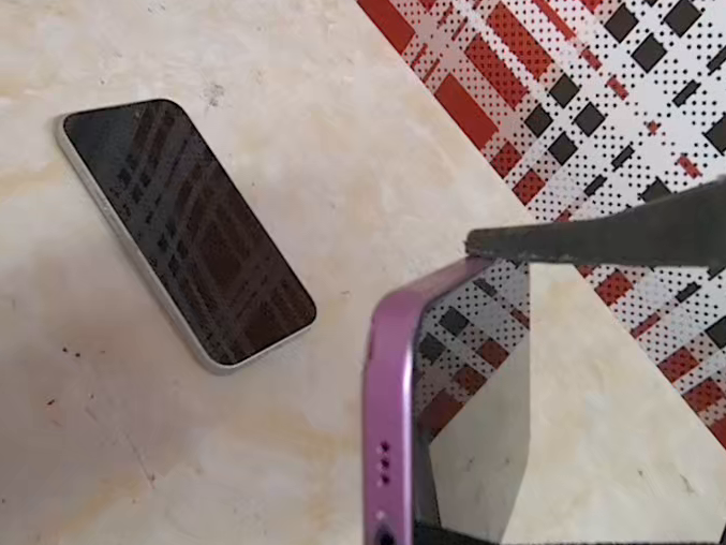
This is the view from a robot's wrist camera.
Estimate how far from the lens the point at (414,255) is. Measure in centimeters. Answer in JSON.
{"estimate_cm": 46.3}
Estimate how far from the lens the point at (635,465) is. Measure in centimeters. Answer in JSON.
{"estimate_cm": 45.5}
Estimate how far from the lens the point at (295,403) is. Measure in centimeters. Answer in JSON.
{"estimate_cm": 35.4}
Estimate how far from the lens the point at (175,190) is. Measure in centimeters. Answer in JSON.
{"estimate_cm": 38.2}
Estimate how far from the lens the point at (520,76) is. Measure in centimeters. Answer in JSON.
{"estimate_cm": 60.3}
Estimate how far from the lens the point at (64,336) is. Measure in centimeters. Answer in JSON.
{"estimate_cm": 31.5}
